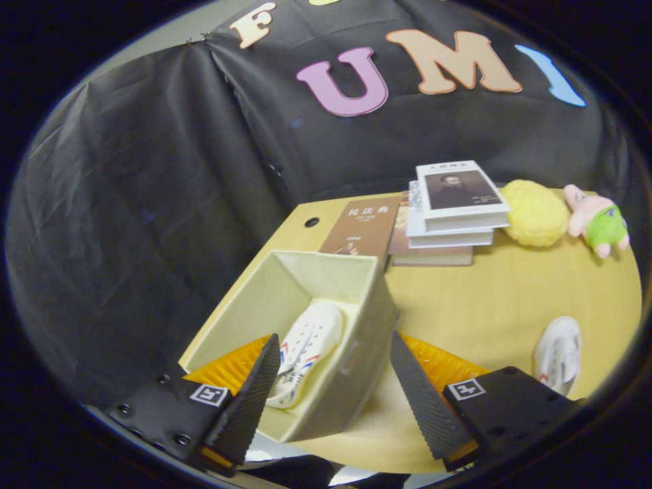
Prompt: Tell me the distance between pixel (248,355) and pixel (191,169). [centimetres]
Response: Best guess: 88.4 centimetres.

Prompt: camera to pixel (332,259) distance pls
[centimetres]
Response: Its depth is about 31.6 centimetres.

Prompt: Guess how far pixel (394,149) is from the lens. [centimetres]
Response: It's roughly 75.8 centimetres from the lens.

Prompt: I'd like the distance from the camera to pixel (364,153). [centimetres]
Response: About 82.5 centimetres.

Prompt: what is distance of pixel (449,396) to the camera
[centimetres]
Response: The depth is 5.8 centimetres.

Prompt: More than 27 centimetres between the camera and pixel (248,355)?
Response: Nope

